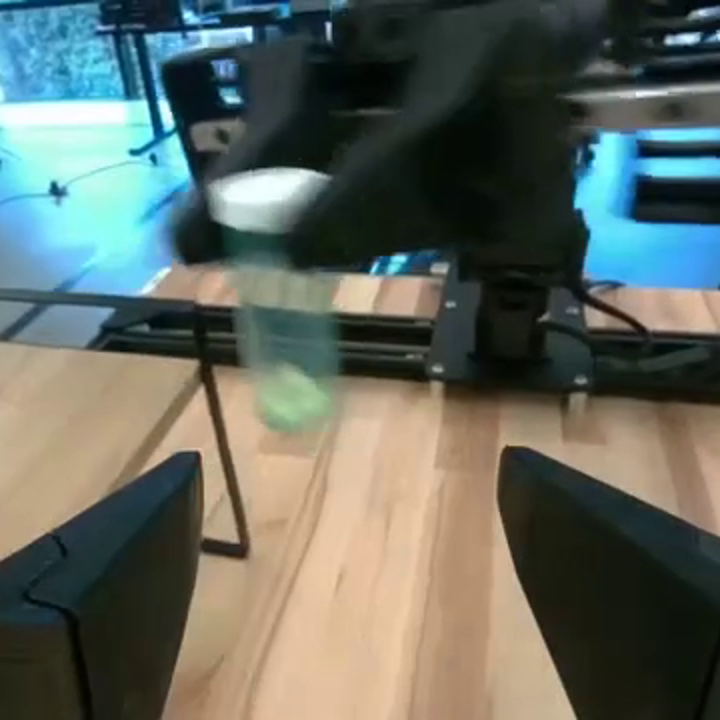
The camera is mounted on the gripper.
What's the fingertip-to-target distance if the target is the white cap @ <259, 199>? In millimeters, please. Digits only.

64

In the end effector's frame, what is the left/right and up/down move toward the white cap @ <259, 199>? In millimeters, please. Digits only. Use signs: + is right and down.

[-17, -42]

